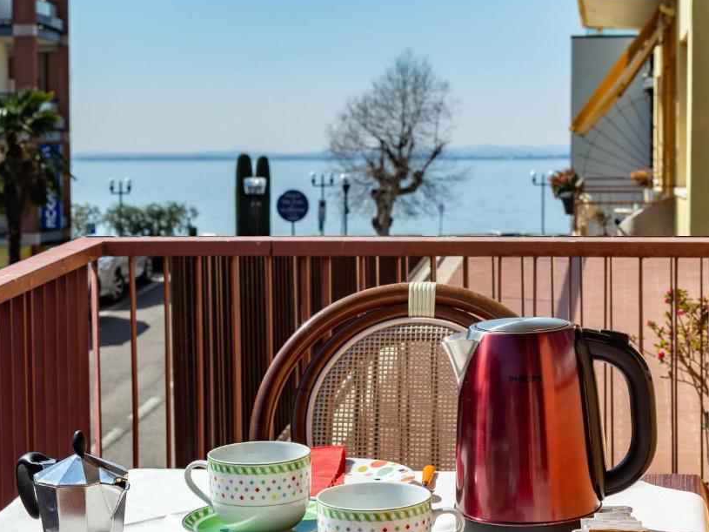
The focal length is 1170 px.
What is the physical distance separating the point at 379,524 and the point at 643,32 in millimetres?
15146

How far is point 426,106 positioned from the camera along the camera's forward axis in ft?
181

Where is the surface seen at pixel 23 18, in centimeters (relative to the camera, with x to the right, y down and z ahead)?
(-1006, -750, 3566)

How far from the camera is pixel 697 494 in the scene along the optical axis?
1.72 m

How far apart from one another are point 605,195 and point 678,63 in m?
10.9

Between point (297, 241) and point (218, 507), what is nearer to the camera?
point (218, 507)

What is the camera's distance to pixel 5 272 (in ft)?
10.1

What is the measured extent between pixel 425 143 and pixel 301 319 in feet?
164

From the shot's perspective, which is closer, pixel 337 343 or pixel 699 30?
pixel 337 343

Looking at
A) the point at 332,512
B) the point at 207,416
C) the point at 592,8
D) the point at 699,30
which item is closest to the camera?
the point at 332,512

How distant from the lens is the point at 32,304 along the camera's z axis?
10.6ft

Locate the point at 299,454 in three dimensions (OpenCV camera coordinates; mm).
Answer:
(-73, 251, 1562)

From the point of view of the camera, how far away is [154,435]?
14785mm

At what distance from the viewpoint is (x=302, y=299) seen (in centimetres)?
381

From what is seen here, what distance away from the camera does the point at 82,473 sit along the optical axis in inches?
49.5

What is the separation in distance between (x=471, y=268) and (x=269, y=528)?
13.2 metres

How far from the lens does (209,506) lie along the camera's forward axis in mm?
1621

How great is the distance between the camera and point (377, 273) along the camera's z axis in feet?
11.7

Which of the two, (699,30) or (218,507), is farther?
(699,30)

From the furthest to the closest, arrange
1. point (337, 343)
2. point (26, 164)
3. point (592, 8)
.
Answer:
point (26, 164)
point (592, 8)
point (337, 343)

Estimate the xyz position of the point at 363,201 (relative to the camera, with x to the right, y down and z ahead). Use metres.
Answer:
(0.39, -2.91, 53.05)

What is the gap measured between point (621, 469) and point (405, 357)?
75cm

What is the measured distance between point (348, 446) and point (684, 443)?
465 cm
